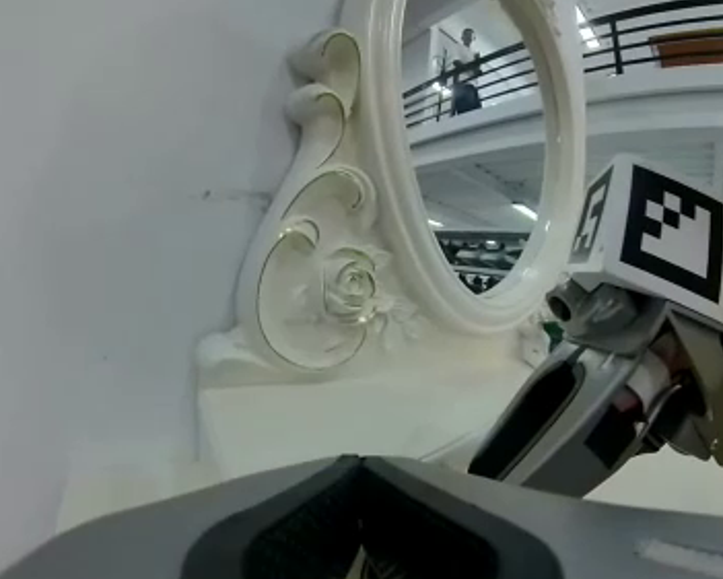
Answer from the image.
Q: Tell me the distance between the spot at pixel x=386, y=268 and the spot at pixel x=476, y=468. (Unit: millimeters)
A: 202 mm.
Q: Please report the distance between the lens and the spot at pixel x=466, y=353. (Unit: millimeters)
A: 409 mm.
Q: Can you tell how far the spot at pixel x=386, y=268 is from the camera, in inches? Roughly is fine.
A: 12 in.
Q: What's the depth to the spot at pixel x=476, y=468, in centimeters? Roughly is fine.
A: 17 cm.
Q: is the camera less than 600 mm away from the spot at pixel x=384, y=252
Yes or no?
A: Yes.
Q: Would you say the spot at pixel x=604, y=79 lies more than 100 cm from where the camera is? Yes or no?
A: Yes.
